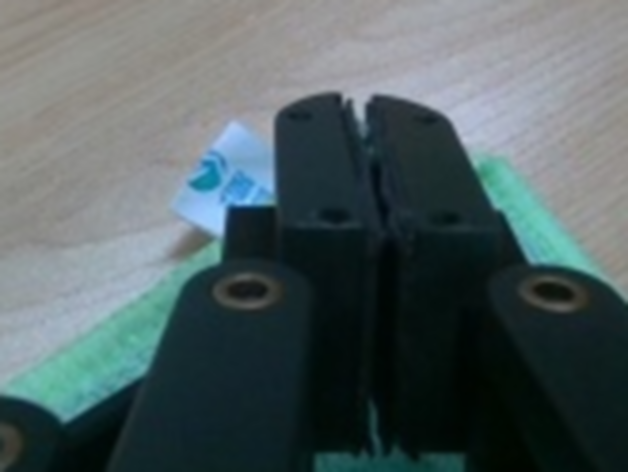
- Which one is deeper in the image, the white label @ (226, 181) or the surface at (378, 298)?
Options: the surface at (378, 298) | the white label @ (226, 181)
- the white label @ (226, 181)
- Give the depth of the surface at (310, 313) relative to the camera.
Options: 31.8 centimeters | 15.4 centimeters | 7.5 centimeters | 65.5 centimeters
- 7.5 centimeters
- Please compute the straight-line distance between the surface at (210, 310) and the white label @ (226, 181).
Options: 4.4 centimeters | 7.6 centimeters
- 7.6 centimeters
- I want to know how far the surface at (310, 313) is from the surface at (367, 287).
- 1.3 centimeters
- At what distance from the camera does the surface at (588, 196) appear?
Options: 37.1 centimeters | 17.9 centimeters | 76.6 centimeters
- 17.9 centimeters
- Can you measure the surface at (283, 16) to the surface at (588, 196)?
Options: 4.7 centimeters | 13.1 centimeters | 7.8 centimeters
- 7.8 centimeters
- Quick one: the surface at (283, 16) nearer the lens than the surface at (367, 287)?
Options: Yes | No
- No
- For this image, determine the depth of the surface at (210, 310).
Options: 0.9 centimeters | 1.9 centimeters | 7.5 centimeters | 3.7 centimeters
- 7.5 centimeters
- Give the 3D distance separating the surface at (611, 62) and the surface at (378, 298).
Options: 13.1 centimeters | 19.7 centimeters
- 13.1 centimeters
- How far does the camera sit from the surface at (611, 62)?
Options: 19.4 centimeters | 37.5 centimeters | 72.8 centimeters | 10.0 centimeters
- 19.4 centimeters
